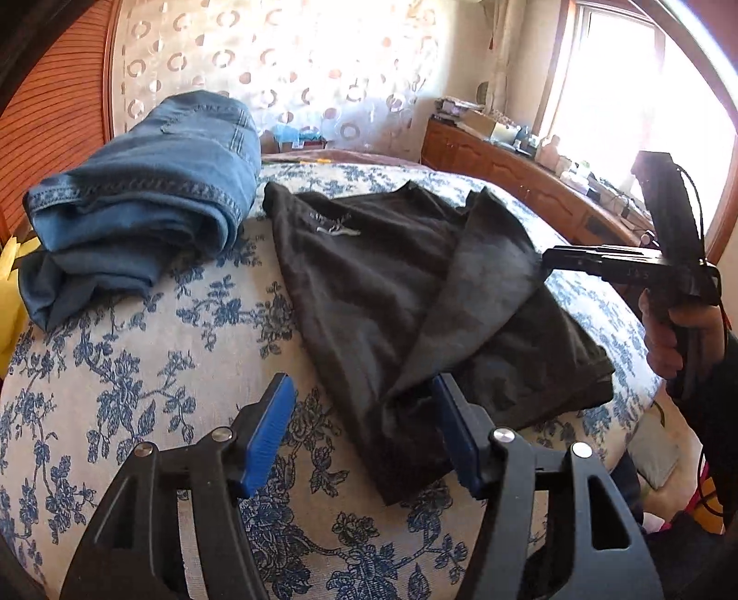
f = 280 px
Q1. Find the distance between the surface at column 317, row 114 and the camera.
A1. 1642 mm

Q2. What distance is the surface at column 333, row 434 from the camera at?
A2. 124 mm

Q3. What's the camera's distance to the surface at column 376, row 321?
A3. 163 mm

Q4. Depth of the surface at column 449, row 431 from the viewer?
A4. 87 mm

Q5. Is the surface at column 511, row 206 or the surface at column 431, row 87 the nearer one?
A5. the surface at column 511, row 206

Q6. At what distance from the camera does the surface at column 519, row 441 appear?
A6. 68 mm

